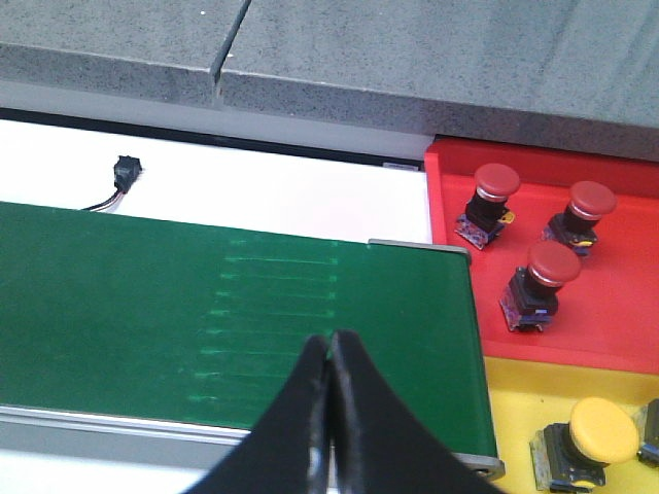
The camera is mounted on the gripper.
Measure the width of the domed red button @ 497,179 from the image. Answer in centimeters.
3.6cm.
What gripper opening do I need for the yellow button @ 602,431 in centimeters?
3.8cm.
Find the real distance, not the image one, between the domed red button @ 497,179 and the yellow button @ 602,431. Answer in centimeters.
21.1cm.
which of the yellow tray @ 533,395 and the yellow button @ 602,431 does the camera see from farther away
The yellow tray.
